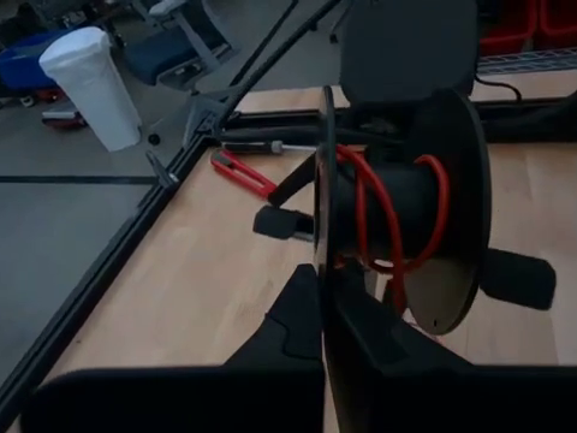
**how far is it the surface at (x=13, y=152) to the surface at (x=417, y=256)**
3.45 meters

**Distance of the surface at (x=132, y=205) relative to the surface at (x=108, y=164)?**
0.55 meters

**Say which is nearer to the lens: the surface at (x=7, y=120) or the surface at (x=108, y=164).**
the surface at (x=108, y=164)

